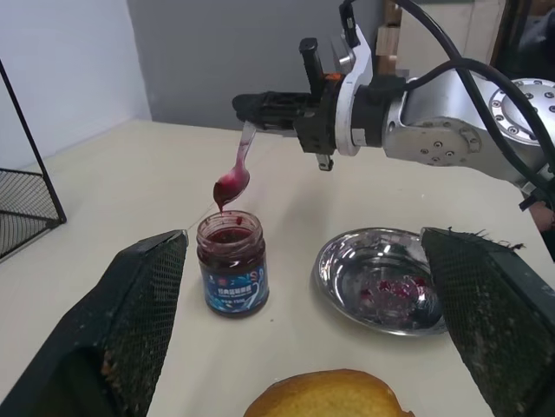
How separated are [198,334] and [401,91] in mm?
242

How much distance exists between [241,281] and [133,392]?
0.20 m

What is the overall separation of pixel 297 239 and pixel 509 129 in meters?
0.23

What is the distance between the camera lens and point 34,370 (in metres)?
0.05

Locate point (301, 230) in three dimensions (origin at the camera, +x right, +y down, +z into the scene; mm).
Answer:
(29, 21, 397)

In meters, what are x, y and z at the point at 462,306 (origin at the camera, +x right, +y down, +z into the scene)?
(0.043, 0.022, 0.078)

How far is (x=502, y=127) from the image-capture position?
8.32 inches

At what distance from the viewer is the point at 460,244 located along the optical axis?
0.08 m

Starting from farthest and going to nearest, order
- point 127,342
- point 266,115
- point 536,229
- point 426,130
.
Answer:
point 536,229 > point 266,115 > point 426,130 > point 127,342

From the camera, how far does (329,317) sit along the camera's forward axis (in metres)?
0.29

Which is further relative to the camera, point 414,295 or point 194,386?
point 414,295

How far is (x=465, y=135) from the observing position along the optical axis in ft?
0.72

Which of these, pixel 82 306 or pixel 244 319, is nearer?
pixel 82 306

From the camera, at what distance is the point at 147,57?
2.756 feet

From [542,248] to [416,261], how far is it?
149 mm

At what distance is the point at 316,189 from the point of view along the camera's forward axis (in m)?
0.48

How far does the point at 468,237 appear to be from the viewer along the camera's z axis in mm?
82
